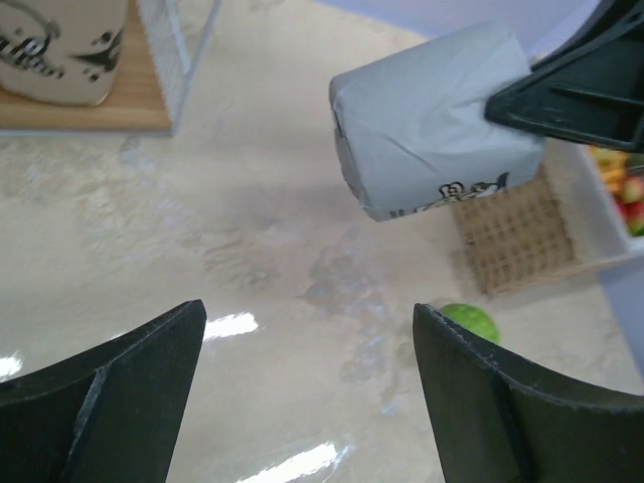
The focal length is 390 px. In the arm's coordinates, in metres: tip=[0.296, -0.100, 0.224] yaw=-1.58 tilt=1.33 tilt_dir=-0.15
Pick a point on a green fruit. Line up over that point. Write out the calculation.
Green fruit: at (470, 317)
Where the gripper would land: (186, 376)
Gap right in the image ≈ 0.270 m
Gap up in the image ≈ 0.069 m
Image right, in the arm's axes = (cos(yaw), sin(yaw)) = (cos(-1.58), sin(-1.58)) = (-0.009, -1.000)
Image up, in the arm's axes = (-sin(yaw), cos(yaw)) = (1.000, -0.009)
Move = gap right · image right + gap up · image up = 0.270 · (-0.009, -1.000) + 0.069 · (1.000, -0.009) = (0.067, -0.271) m
Target = tip + move = (0.296, -0.100) + (0.067, -0.271) = (0.363, -0.371) m
Length of the move = √(0.067² + (-0.271)²) = 0.279 m
Lined up before the move (within 0.02 m)? 0.279 ≥ 0.02, so no
